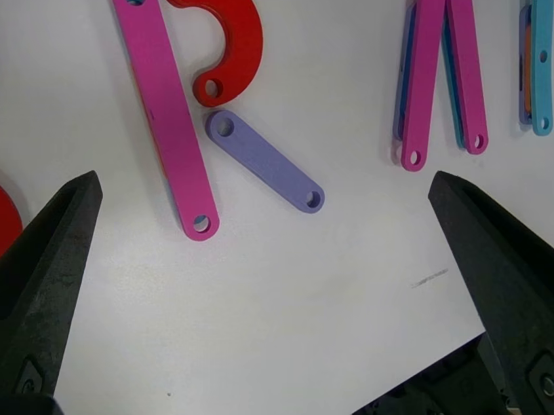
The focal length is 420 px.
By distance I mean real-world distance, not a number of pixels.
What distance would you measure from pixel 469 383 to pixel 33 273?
1.589 feet

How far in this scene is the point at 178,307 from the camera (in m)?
0.231

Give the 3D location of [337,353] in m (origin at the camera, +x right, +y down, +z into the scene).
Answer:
(0.040, 0.100, 0.295)

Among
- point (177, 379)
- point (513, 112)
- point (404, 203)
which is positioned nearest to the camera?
point (177, 379)

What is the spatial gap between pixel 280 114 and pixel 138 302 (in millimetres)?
131

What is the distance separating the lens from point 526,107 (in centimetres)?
34.7

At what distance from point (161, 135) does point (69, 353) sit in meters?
0.120

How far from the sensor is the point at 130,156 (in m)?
0.204

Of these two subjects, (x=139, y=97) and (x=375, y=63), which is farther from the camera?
(x=375, y=63)

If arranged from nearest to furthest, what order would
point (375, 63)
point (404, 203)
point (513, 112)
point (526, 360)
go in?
point (526, 360) < point (375, 63) < point (404, 203) < point (513, 112)

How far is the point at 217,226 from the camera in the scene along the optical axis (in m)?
0.223

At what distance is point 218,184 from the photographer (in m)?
0.231

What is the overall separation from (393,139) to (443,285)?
0.127m

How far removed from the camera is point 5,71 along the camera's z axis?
0.171 metres

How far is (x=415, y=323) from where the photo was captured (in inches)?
12.98

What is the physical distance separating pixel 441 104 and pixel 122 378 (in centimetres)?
27.1

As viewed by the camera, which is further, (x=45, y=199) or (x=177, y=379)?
(x=177, y=379)

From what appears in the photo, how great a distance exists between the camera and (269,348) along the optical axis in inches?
10.49

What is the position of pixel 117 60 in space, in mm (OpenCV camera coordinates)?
(-76, -70, 194)

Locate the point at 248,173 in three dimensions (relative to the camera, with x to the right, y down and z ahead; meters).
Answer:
(-0.017, -0.020, 0.239)

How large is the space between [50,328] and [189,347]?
0.166m

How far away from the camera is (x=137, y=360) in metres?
0.224

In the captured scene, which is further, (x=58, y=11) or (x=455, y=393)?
(x=455, y=393)
